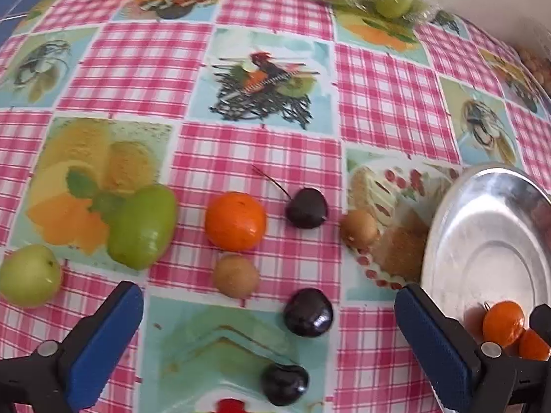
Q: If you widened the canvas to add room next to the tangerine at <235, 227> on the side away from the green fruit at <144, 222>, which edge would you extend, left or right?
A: right
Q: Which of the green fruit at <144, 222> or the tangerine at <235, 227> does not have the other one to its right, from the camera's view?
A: the tangerine
